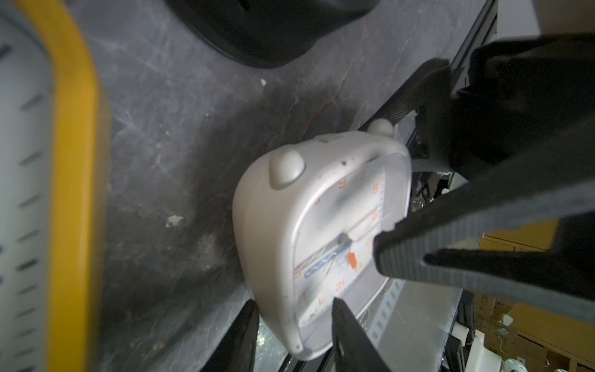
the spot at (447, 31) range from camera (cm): 23.8
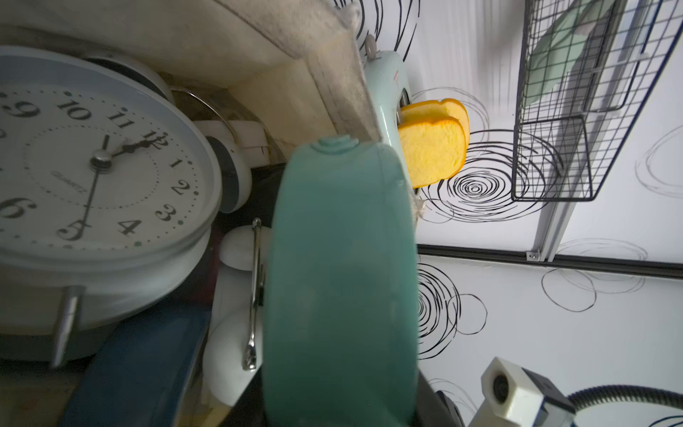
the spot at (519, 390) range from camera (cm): 17.2
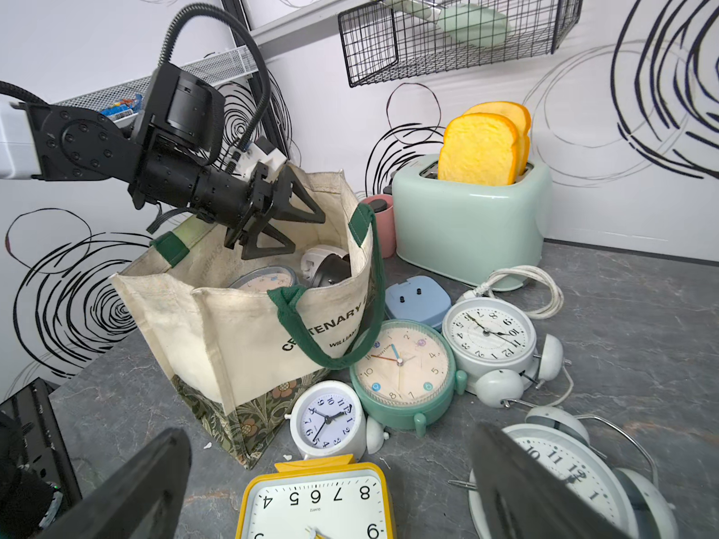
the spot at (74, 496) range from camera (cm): 35.2
